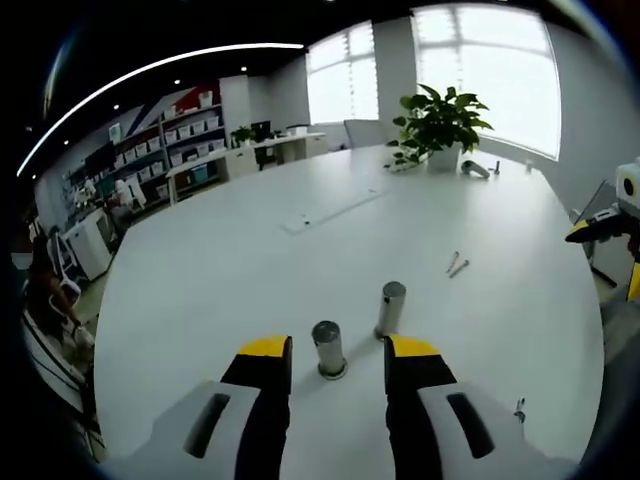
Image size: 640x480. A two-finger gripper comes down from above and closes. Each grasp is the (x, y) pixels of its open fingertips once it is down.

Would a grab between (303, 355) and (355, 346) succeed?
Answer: Yes

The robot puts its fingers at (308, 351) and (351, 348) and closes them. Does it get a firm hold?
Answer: Yes

